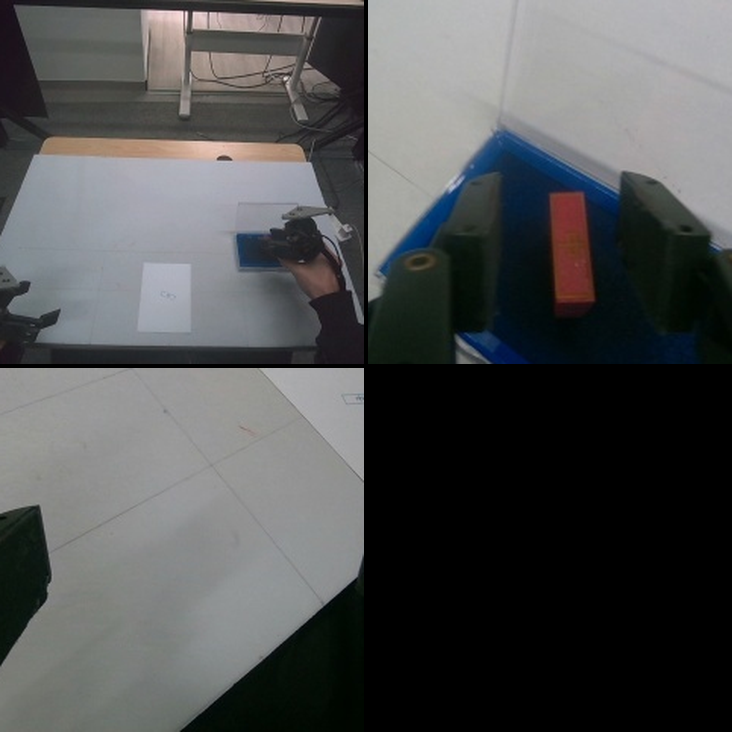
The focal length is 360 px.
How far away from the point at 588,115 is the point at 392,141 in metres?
0.106

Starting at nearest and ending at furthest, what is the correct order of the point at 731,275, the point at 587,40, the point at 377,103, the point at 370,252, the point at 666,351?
the point at 731,275, the point at 666,351, the point at 370,252, the point at 377,103, the point at 587,40

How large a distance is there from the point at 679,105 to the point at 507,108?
9.3cm

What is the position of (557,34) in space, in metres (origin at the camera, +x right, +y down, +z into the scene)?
(0.004, -0.092, 0.222)

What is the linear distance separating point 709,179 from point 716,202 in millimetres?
12

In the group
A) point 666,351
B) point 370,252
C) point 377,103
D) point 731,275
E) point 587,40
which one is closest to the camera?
point 731,275

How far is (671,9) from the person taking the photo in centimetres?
23.1

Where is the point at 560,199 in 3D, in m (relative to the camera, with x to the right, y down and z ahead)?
(0.003, 0.006, 0.117)

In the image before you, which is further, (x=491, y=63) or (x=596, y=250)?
(x=491, y=63)

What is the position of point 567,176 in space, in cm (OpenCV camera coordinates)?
(0.7, -0.3, 15.8)

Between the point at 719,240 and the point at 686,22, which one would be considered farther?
the point at 686,22

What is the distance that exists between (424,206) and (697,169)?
0.438 feet

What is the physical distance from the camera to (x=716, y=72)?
0.207 meters

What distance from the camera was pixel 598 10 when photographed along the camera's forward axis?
0.231 meters

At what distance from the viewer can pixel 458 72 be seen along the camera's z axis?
0.209m

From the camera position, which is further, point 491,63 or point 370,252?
point 491,63

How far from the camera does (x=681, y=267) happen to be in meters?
0.074

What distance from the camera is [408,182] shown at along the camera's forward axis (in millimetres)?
176

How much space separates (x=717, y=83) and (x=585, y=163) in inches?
3.54

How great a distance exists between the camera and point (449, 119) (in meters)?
0.193

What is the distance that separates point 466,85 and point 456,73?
0.011 metres

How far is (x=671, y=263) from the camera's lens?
7.4cm

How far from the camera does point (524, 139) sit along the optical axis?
0.544 ft
